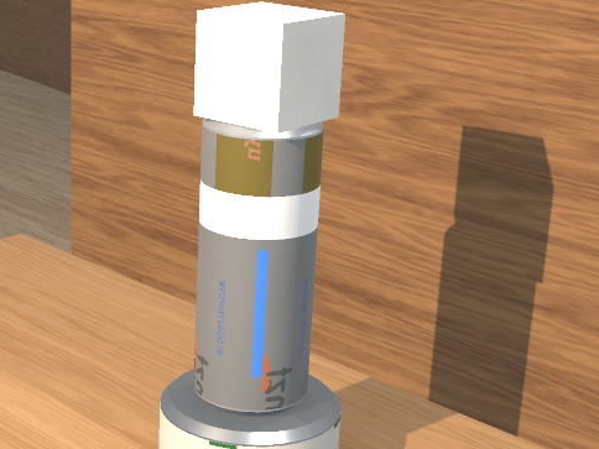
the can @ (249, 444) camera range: 54.7 centimetres
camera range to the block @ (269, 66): 50.9 centimetres
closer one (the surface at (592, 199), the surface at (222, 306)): The surface at (222, 306)
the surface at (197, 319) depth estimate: 56.7 centimetres
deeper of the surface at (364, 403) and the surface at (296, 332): The surface at (364, 403)
